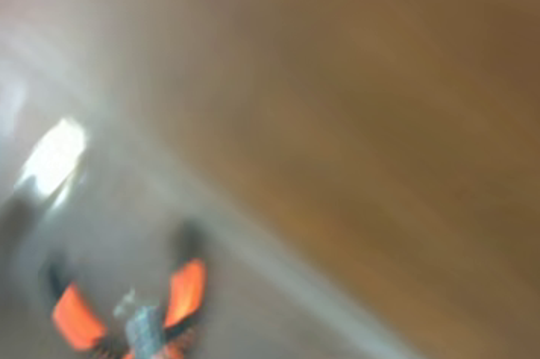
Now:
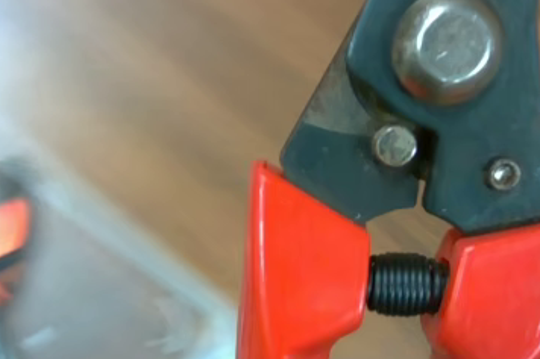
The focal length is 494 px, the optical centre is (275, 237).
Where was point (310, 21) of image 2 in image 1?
[461, 93]
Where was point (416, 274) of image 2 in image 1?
moved
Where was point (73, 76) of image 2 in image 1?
[245, 151]
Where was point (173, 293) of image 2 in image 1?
[340, 357]
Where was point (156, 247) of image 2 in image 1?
[323, 312]
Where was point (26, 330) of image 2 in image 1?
out of view
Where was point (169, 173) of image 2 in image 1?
[333, 240]
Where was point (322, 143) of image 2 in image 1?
moved
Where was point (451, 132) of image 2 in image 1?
moved
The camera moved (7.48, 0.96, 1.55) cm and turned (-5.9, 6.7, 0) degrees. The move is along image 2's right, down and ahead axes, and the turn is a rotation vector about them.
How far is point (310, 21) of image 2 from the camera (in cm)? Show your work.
Same point in image 1: (461, 93)
Lens distortion: small
With the camera's turn undone = (461, 93) rotated by (5.9, -6.7, 0) degrees = (403, 42)
Disparity in x = 403 − 310 = 93 px
Pixels from centre = 403 − 275 = 128 px
Depth = (focal length × move right − pixels from centre × move ahead) / disparity = (494 × 7.48 − 128 × 1.55) / 93 = (3695.12 − 198.4) / 93 = 3496.72 / 93 = 37.6 cm
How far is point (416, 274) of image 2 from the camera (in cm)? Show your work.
Same point in image 1: it moved, so can't triangulate
Depth ≈ 7.9 cm
